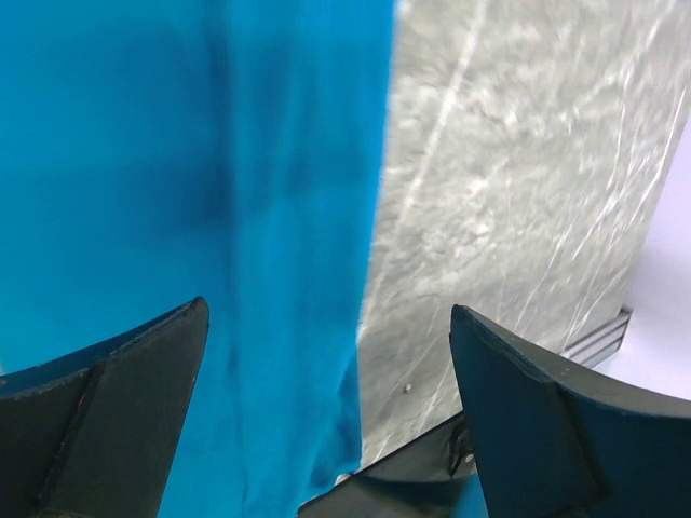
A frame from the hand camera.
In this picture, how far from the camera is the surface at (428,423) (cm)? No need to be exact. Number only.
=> 41
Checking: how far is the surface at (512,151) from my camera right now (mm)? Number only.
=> 326
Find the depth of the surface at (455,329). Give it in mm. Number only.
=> 142
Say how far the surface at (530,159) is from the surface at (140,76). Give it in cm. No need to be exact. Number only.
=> 29
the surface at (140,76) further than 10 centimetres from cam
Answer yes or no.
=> yes
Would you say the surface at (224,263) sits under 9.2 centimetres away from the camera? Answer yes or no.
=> no
